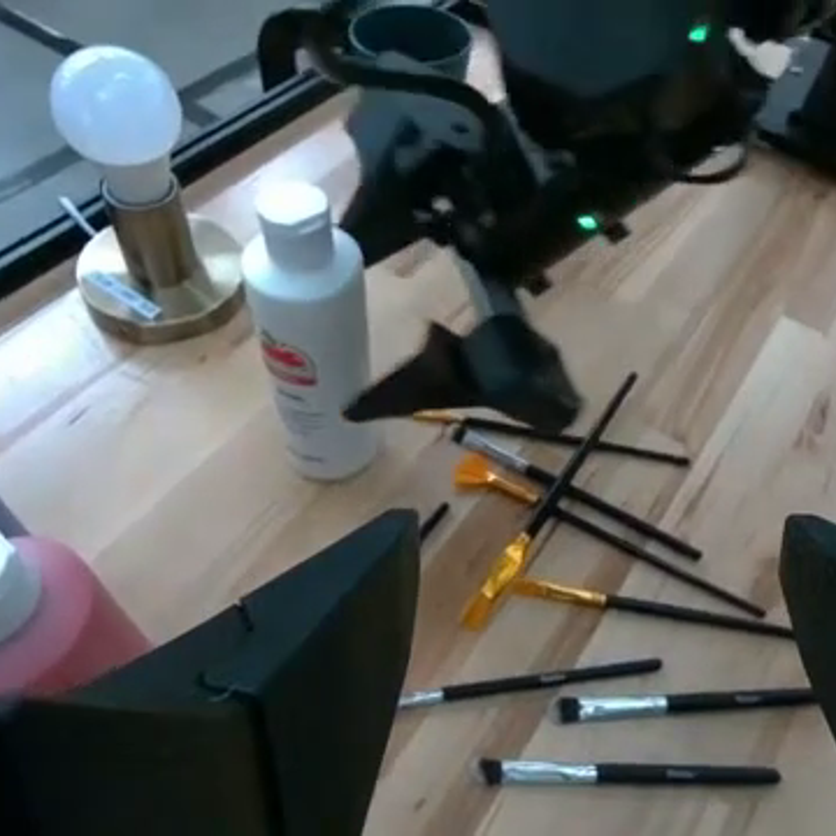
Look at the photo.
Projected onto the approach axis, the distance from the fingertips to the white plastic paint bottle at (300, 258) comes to 20.3 centimetres.
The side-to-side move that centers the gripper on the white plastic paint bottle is 10.1 centimetres left.
